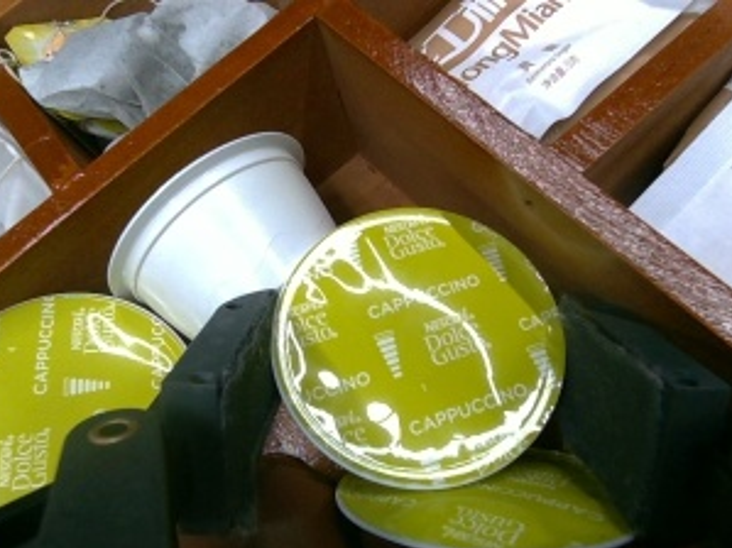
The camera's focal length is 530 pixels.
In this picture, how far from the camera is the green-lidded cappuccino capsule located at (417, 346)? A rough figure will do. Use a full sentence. The camera is separated from the green-lidded cappuccino capsule located at (417, 346) by 8 cm.
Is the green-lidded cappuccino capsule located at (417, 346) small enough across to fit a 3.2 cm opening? no
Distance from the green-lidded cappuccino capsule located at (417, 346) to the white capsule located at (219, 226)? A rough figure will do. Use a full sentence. Taking depth into account, the white capsule located at (219, 226) and the green-lidded cappuccino capsule located at (417, 346) are 5 cm apart.
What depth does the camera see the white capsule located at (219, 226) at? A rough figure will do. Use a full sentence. In camera coordinates, the white capsule located at (219, 226) has a depth of 10 cm.
